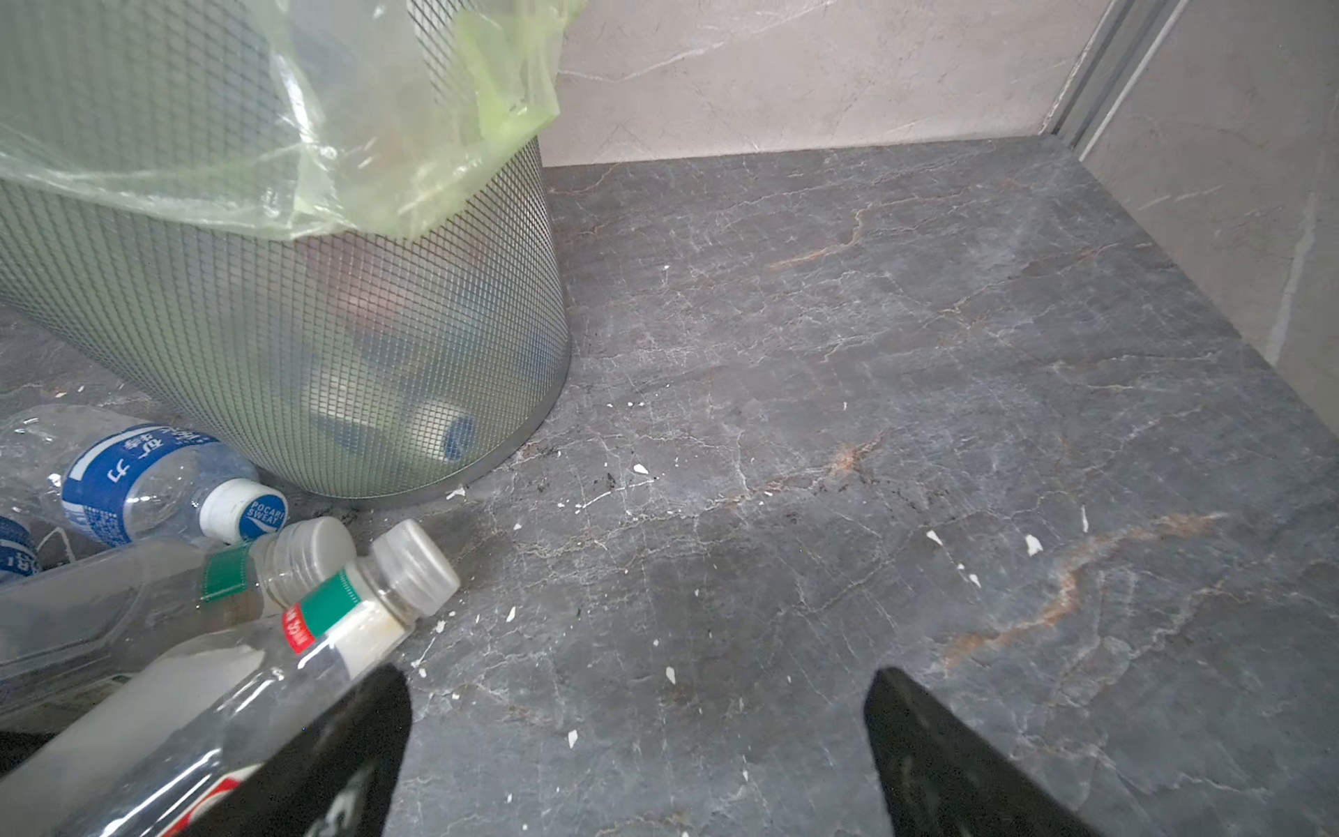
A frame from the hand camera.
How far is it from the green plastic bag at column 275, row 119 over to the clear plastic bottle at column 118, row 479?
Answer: 21.7 centimetres
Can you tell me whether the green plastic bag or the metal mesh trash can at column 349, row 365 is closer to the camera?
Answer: the green plastic bag
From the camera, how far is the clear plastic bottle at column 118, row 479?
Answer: 23.0 centimetres
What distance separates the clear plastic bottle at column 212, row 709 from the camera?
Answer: 17.5 centimetres
